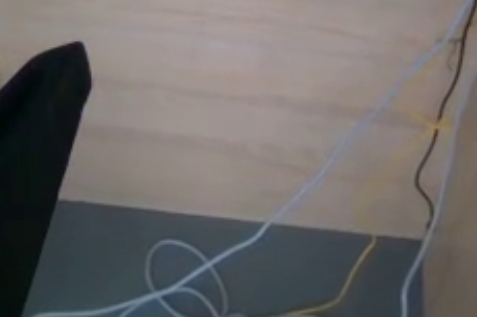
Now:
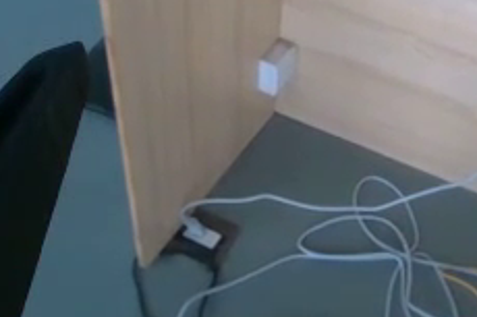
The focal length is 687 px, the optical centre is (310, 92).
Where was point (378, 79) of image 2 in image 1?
[140, 139]
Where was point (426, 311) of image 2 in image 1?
out of view
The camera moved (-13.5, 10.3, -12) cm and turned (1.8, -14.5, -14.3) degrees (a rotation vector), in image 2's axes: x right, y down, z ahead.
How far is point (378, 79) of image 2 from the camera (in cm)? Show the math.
In image 1: (140, 139)
Lens distortion: small
Without the rotation = (140, 139) rotated by (-1.8, 14.5, 14.3) degrees = (307, 138)
Shift in x = 307 - 378 = -71 px
Pixels from centre = 307 - 310 = -3 px
Depth = (focal length × move right - pixels from centre × move ahead) / shift = (687 × (-13.5) - (-3) × (-12)) / (-71) = (-9274.5 - 36) / (-71) = -9310.5 / (-71) = 131.1 cm
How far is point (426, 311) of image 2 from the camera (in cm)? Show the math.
In image 1: out of view, so can't triangulate
Depth by eye ≈ 117.2 cm
